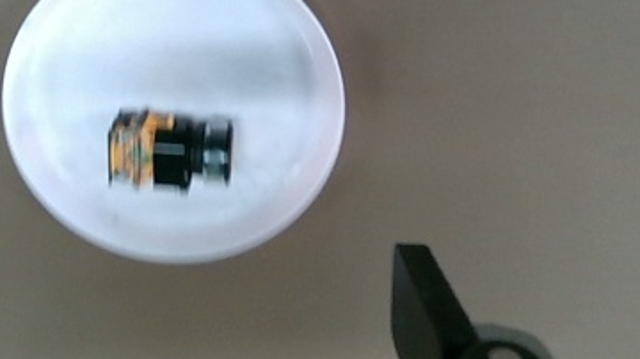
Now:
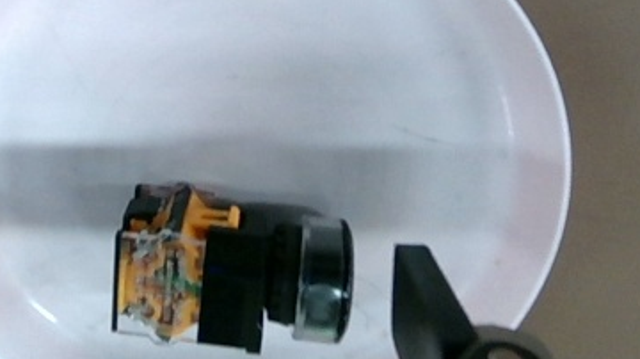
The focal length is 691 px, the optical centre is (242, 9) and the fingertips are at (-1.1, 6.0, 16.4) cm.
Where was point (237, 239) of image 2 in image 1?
[171, 133]
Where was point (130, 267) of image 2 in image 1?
[116, 150]
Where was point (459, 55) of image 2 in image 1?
[291, 37]
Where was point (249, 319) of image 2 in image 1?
[179, 174]
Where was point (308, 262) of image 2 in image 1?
[208, 142]
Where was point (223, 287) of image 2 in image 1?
[164, 158]
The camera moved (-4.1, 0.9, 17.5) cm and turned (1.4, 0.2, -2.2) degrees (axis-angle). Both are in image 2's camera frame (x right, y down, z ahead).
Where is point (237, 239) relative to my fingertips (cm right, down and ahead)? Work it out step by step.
Match in image 1: (171, 133)
Lens distortion: small
Corrected for the turn = (171, 133) rotated by (-1.4, -0.2, 2.2) degrees = (163, 148)
Disparity in y = 148 - 239 = -91 px
Pixels from centre = 148 - 9 = 139 px
Depth = (focal length * move down - pixels from centre * move ahead) / disparity = (691 * 0.9 - 139 * 17.5) / (-91) = (621.9 - 2432.5) / (-91) = -1810.6 / (-91) = 19.9 cm
Right of the camera = (x - centre x) * depth / focal length = (237 - 242) * 19.9 / 691 = -0.1 cm
Down from the camera = (y - centre y) * depth / focal length = (239 - 9) * 19.9 / 691 = 6.6 cm
Offset = (right, down, depth) - fingertips = (-0.1, 6.6, 19.9) - (-1.1, 6.0, 16.4) = (1.0, 0.6, 3.5) cm
Between the fingers? no
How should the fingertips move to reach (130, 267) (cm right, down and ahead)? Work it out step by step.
Match in image 1: (116, 150)
Lens distortion: small
Corrected for the turn = (116, 150) rotated by (-1.4, -0.2, 2.2) degrees = (107, 163)
Disparity in y = 163 - 267 = -104 px
Pixels from centre = 163 - 9 = 154 px
Depth = (focal length * move down - pixels from centre * move ahead) / disparity = (691 * 0.9 - 154 * 17.5) / (-104) = (621.9 - 2695) / (-104) = -2073.1 / (-104) = 19.9 cm
Right of the camera = (x - centre x) * depth / focal length = (130 - 242) * 19.9 / 691 = -3.2 cm
Down from the camera = (y - centre y) * depth / focal length = (267 - 9) * 19.9 / 691 = 7.4 cm
Offset = (right, down, depth) - fingertips = (-3.2, 7.4, 19.9) - (-1.1, 6.0, 16.4) = (-2.1, 1.4, 3.5) cm
Between the fingers? no
